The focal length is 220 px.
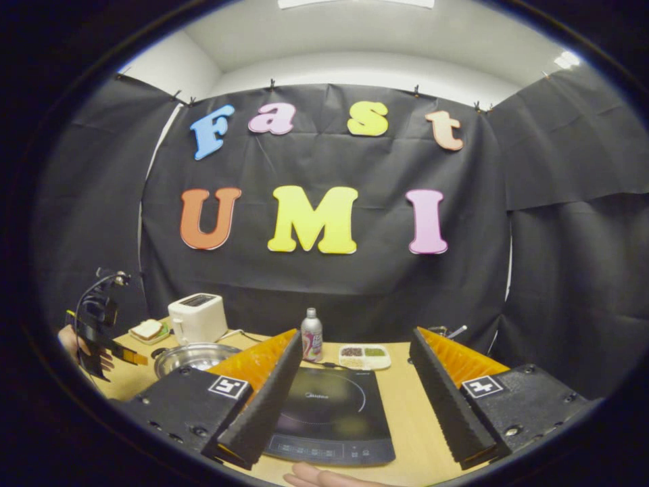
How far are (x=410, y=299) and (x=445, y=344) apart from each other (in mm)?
796

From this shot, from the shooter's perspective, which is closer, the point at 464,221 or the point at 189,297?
the point at 189,297

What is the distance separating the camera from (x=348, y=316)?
854mm

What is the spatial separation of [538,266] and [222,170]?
4.826 feet

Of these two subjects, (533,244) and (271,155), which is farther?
(271,155)

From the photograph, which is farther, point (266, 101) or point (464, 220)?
point (266, 101)

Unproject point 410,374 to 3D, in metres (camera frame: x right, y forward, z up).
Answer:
(0.226, 0.472, -0.419)

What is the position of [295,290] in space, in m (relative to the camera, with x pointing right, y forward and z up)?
(-0.125, 0.881, -0.219)

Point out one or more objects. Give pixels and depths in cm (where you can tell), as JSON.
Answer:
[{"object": "cooktop", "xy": [325, 413]}, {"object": "pot", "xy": [193, 357]}, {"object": "divided dish", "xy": [364, 356], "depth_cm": 59.5}]

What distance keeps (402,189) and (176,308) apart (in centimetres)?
100.8

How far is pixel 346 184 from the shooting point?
914 millimetres

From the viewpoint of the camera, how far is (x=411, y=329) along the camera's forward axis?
81.7cm

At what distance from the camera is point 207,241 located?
88.8cm

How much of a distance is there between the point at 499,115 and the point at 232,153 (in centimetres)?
146.2

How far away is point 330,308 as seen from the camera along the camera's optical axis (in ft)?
2.830

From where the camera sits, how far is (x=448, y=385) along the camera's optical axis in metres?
0.065

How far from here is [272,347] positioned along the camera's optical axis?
4.75 inches

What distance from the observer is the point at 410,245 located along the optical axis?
2.757ft
